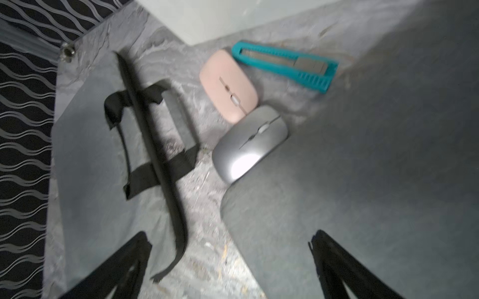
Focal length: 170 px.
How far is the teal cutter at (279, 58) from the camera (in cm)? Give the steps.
True size ≈ 12.6 cm
Endpoints: (237, 42), (332, 78)
Size in the image = √((332 - 237)² + (78 - 42)²) = 102 px
Depth = focal length × true size / size in the image = 170 × 12.6 / 102 = 21.0 cm
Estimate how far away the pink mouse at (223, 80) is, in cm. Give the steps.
True size ≈ 9.2 cm
Endpoints: (208, 59), (247, 114)
Size in the image = √((247 - 208)² + (114 - 59)²) = 67 px
Depth = focal length × true size / size in the image = 170 × 9.2 / 67 = 23.3 cm
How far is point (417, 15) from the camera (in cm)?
16.3
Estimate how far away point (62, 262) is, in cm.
38.4
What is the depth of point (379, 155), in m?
0.154
